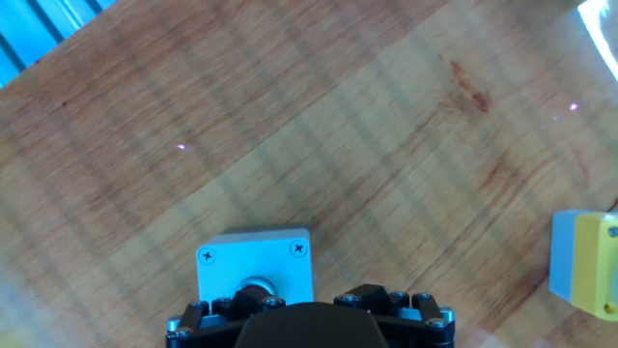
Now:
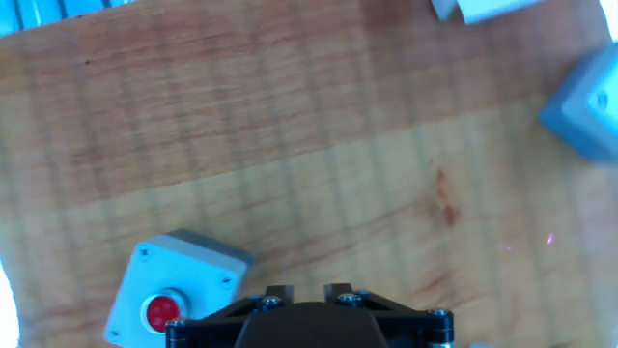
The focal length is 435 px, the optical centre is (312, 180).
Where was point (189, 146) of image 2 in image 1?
[199, 145]
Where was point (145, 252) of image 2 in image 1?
[207, 255]
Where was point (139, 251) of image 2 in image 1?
[202, 257]
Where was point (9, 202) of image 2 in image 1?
[47, 275]
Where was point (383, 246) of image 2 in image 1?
[429, 159]
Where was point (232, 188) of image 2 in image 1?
[258, 167]
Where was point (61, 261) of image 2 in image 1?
[124, 309]
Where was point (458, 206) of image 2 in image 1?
[484, 89]
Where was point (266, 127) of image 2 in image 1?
[266, 93]
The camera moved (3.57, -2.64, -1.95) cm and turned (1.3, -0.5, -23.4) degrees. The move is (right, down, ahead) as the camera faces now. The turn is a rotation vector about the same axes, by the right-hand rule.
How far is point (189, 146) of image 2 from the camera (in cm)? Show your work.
Match in image 1: (199, 145)
Lens distortion: small
With the camera's turn undone = (199, 145) rotated by (-1.3, 0.5, 23.4) degrees = (224, 114)
Disparity in x = 224 − 189 = 35 px
Pixels from centre = 224 − 312 = -88 px
Depth = (focal length × move right − pixels from centre × move ahead) / disparity = (435 × 3.57 − (-88) × (-1.95)) / 35 = (1552.95 − 171.6) / 35 = 1381.35 / 35 = 39.5 cm
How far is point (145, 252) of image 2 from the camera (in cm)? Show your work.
Match in image 1: (207, 255)
Lens distortion: small
With the camera's turn undone = (207, 255) rotated by (-1.3, 0.5, 23.4) degrees = (187, 218)
Disparity in x = 187 − 145 = 42 px
Pixels from centre = 187 − 312 = -125 px
Depth = (focal length × move right − pixels from centre × move ahead) / disparity = (435 × 3.57 − (-125) × (-1.95)) / 42 = (1552.95 − 243.75) / 42 = 1309.2 / 42 = 31.2 cm
